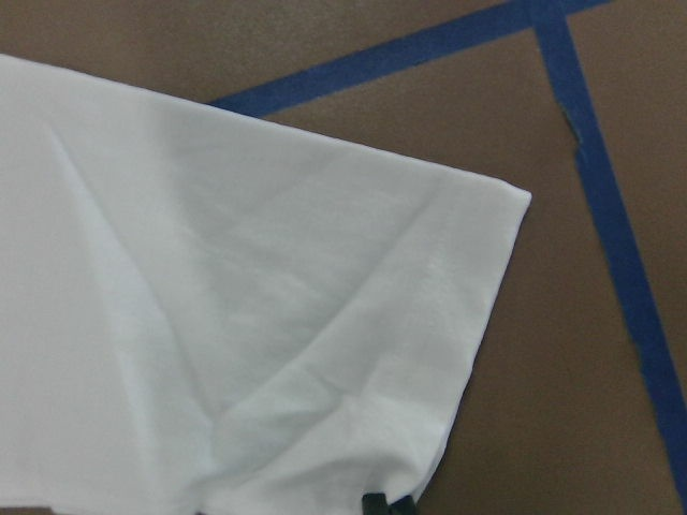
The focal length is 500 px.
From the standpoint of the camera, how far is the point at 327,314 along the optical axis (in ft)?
0.523

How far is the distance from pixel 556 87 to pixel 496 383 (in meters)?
0.094

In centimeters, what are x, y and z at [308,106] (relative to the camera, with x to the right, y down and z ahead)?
(-1.2, -4.8, 16.0)

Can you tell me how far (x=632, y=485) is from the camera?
0.152 m

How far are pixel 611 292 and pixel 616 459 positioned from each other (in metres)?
0.052

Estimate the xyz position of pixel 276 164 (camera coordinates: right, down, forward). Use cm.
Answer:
(-2.2, -3.0, 16.1)

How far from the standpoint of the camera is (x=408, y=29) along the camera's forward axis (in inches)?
6.20

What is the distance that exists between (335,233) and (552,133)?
0.074 m

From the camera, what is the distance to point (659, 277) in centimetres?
15.1

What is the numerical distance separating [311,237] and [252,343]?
40 mm

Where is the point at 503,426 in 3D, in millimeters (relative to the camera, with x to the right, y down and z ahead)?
(50, 53, 155)

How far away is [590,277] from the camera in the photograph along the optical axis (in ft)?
0.501

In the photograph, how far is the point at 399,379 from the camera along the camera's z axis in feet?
0.511

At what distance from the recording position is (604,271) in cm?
15.2

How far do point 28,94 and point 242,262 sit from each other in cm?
9.4

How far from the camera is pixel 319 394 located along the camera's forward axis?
15.8 cm

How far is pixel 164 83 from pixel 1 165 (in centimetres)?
6.4

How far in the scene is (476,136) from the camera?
0.511 feet
